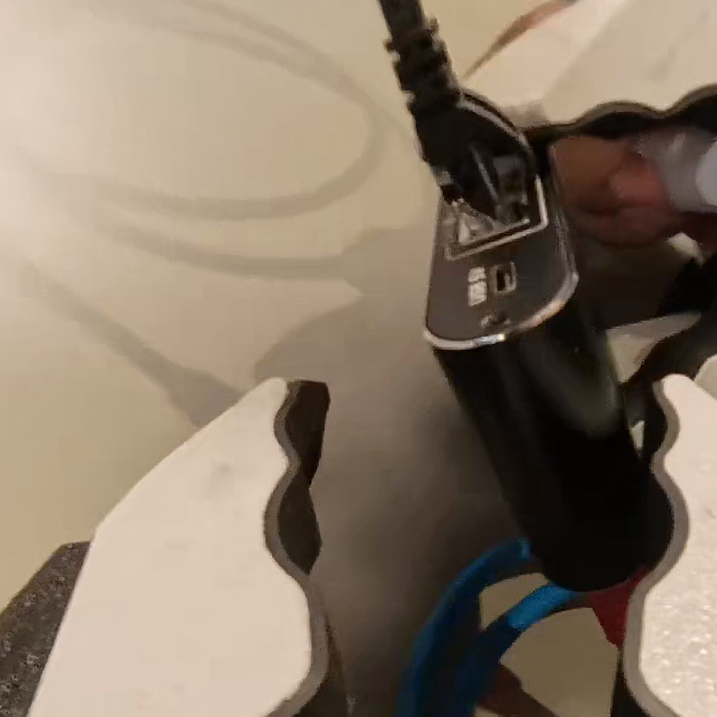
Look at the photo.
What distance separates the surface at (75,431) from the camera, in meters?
0.148m.

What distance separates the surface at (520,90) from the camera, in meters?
0.128m.

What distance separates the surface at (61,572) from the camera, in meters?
0.090m.

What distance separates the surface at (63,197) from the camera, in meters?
0.171m.

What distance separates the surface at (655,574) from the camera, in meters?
0.078m.

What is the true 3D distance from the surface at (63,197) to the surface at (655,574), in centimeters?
14.1cm.

